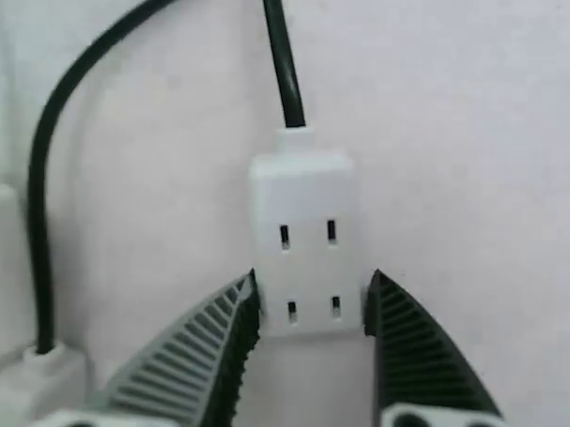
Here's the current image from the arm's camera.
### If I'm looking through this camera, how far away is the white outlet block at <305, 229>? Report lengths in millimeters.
Depth: 112 mm.

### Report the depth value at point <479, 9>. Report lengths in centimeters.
It's 12.0 cm away.

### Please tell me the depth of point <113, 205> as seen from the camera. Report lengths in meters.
The camera is 0.145 m from point <113, 205>.

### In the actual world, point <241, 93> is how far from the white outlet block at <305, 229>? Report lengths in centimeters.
Estimated: 4.9 cm.

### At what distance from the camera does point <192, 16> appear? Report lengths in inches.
The camera is 4.9 in from point <192, 16>.

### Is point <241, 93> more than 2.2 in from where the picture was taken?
yes

